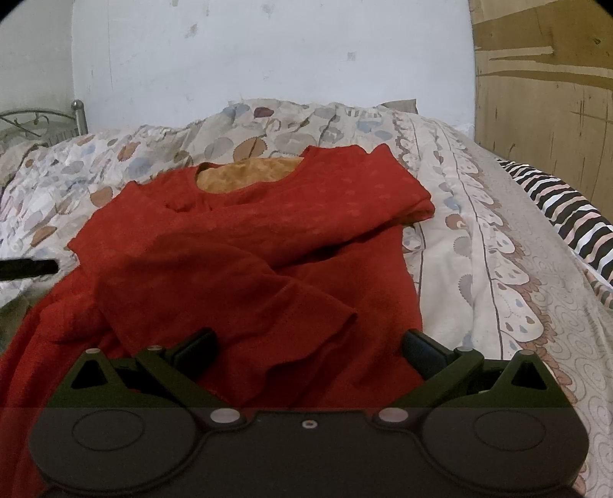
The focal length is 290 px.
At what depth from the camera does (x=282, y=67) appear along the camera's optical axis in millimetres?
1129

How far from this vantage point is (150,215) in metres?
0.285

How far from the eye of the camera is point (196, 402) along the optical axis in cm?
6.0

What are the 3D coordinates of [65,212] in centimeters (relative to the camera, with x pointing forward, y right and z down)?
(39.6, -46.9, -9.8)

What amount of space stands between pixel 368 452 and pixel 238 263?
0.142 meters

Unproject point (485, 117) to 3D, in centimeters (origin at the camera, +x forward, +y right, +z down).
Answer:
(100.2, 81.1, -66.9)

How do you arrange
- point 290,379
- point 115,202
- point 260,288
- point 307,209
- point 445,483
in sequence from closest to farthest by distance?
point 445,483, point 290,379, point 260,288, point 307,209, point 115,202

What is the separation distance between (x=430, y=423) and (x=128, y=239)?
0.977 ft

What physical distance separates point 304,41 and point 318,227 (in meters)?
1.297

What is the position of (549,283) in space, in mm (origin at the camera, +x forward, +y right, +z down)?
(169, 193, 16)

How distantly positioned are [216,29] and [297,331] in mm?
1562

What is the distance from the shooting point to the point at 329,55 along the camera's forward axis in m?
1.072

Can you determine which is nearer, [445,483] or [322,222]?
[445,483]

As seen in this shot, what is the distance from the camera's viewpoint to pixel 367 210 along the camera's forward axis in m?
0.249

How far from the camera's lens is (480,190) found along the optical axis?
0.311 m

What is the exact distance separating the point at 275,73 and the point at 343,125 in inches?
36.63

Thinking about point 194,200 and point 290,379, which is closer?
point 290,379

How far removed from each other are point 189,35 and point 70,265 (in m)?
1.439

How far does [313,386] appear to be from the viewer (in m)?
0.112

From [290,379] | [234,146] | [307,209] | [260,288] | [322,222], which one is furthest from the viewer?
[234,146]

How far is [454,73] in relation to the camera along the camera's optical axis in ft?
3.345

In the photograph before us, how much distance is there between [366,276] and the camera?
183 millimetres

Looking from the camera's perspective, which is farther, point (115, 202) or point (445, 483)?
point (115, 202)
